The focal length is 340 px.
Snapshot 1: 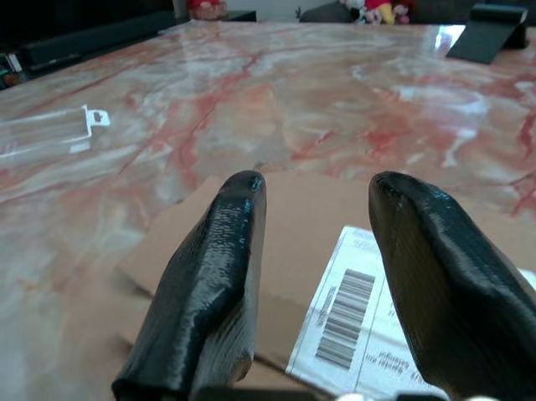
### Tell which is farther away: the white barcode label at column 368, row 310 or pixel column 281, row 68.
pixel column 281, row 68

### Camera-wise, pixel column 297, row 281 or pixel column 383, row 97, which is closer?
pixel column 297, row 281

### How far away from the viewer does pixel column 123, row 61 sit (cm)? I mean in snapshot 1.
65.5cm

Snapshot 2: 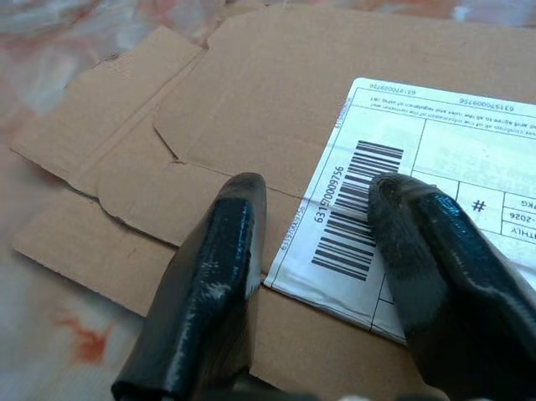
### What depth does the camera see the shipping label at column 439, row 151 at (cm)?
11.7cm

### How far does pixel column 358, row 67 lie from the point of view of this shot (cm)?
15.7cm

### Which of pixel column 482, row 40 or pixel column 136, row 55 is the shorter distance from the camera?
pixel column 482, row 40

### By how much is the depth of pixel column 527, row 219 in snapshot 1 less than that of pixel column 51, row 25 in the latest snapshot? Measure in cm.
3.5cm

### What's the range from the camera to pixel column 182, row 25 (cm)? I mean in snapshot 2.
23.0cm

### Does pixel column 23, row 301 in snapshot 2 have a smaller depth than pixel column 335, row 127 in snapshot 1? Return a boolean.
true

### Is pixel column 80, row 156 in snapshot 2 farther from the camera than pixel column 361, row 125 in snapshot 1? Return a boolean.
false

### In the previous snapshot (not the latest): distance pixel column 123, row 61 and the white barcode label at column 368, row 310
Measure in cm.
67.0cm

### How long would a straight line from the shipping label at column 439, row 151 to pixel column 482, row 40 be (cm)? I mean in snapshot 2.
8.8cm

